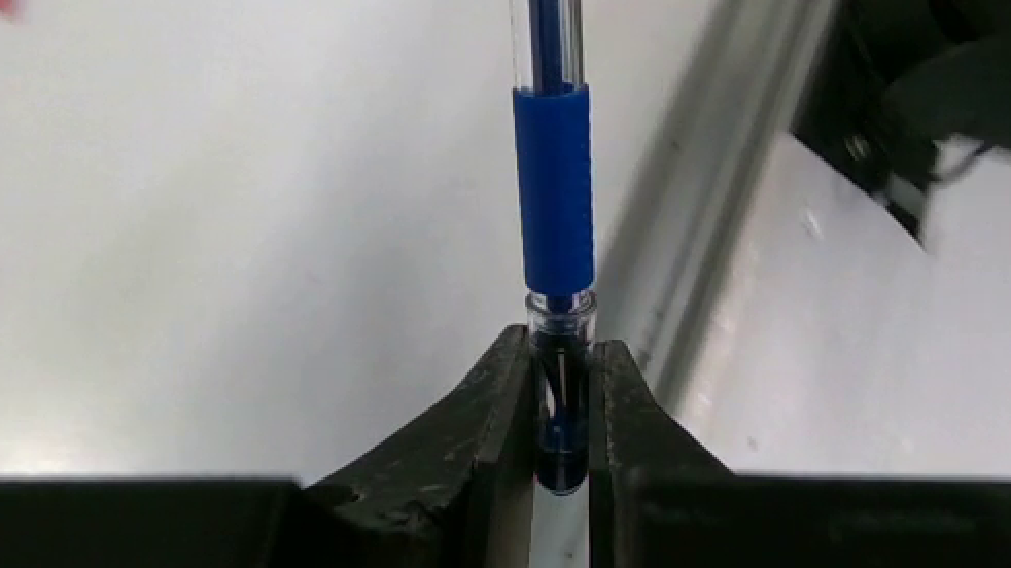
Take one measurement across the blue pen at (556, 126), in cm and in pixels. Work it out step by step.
Physical span: about 1.0 cm
Edges: (515, 128), (587, 125)
Apparent span = sqrt((587 - 515)^2 + (128 - 125)^2) = 72 px
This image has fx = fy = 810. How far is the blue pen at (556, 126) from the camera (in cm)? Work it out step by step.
Depth = focal length * physical span / apparent span = 810 * 1.0 / 72 = 11.2 cm
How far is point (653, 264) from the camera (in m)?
0.410
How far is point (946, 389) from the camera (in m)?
0.488
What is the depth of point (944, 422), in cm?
48.1
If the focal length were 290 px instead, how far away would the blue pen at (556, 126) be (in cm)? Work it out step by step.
Depth = focal length * physical span / apparent span = 290 * 1.0 / 72 = 4.0 cm
